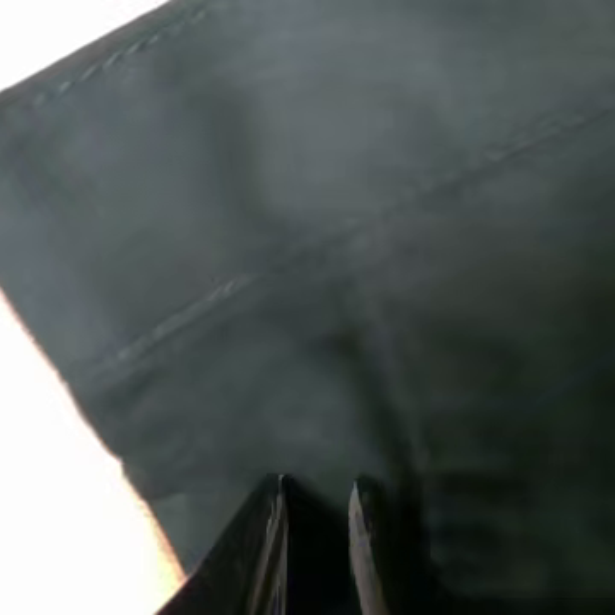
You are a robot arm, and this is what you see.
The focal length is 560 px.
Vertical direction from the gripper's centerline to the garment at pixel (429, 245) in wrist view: up
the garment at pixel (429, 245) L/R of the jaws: right
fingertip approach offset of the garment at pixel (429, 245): 24 mm
